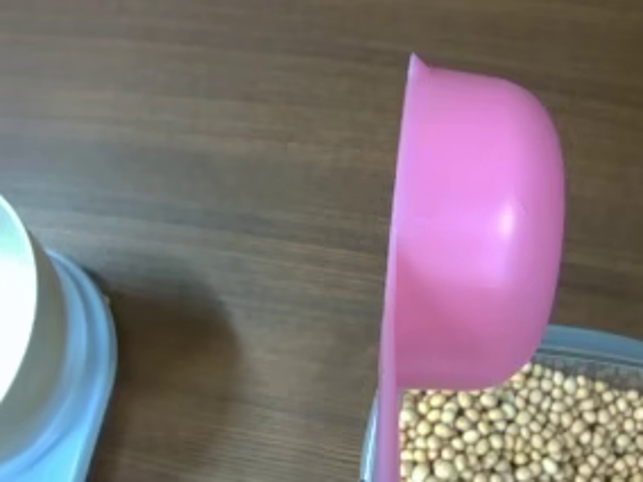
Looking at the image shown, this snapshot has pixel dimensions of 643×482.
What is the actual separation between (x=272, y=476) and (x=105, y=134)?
257mm

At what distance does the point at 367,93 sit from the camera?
0.48 meters

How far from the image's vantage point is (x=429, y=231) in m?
0.10

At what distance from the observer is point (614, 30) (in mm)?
456

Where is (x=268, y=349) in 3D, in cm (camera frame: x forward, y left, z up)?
(42.3, 2.9, -6.2)

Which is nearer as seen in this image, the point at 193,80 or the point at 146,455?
the point at 146,455

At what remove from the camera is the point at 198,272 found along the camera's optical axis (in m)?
0.45

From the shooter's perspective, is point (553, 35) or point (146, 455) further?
point (553, 35)

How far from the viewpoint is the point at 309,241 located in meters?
0.44

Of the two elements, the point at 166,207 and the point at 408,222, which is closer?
the point at 408,222

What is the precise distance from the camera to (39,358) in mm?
354

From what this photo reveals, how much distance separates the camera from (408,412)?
324 mm

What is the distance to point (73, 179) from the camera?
1.640 feet

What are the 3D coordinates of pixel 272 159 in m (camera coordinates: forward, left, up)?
(0.472, 0.029, 0.051)

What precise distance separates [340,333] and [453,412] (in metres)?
0.11

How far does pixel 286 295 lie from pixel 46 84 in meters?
0.24

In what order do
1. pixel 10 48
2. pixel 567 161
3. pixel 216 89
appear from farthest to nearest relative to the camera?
pixel 10 48
pixel 216 89
pixel 567 161

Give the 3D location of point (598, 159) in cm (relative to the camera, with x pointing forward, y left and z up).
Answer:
(42.4, -16.5, 4.8)

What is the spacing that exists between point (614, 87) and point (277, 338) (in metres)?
0.26

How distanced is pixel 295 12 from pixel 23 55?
0.20 m

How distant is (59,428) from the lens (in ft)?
1.31

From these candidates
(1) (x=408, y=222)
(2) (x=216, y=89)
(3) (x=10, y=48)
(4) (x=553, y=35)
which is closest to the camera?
(1) (x=408, y=222)

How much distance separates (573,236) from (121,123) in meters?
0.30
